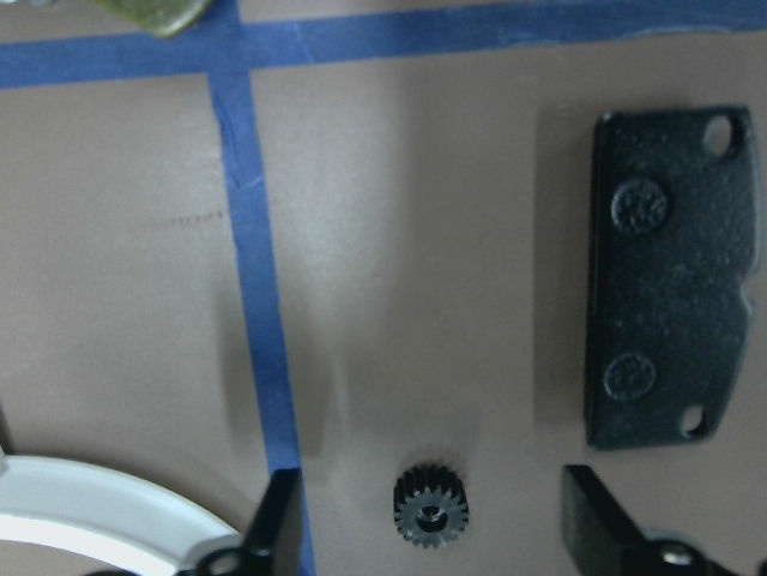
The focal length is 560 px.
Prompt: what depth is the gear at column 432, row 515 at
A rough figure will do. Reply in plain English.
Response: It's roughly 16 cm from the lens.

